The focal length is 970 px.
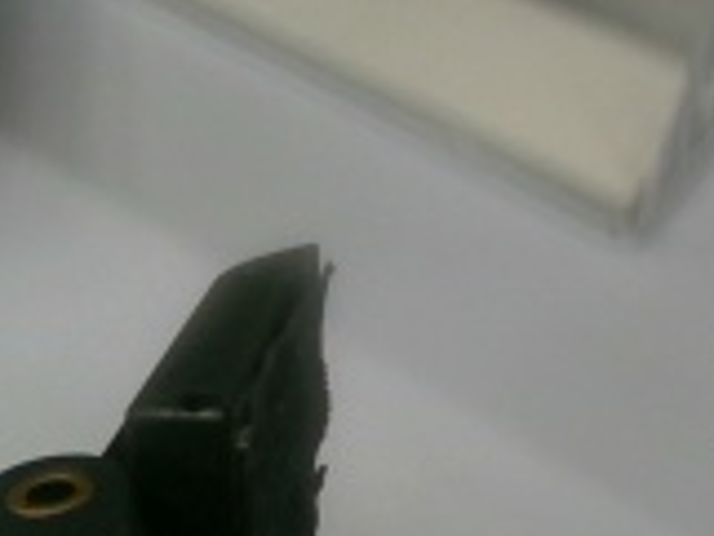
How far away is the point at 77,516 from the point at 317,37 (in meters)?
0.268

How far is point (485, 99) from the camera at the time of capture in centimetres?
30.2

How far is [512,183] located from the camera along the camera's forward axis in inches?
11.34

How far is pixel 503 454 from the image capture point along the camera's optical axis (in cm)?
22.3

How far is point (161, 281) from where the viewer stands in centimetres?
25.4

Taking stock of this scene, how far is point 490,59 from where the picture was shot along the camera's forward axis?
12.46 inches

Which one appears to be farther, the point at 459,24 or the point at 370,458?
the point at 459,24

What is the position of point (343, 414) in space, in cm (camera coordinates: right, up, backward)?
(-0.3, -3.5, -22.9)

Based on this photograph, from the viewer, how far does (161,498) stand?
0.075 metres

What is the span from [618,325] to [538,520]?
0.065 meters

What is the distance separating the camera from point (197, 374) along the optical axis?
0.078 meters

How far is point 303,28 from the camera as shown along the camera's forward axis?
0.324 metres

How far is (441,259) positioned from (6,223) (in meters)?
0.116

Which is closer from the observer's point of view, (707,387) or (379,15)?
(707,387)

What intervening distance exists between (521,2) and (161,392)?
0.297 meters

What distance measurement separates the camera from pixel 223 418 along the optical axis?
0.239ft

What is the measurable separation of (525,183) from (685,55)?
90 mm

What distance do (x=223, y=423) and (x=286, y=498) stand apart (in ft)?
0.048

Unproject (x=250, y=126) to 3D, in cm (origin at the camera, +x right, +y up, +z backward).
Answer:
(-3.2, 4.3, -30.0)

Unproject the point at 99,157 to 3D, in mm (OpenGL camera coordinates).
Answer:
(-73, 32, -286)
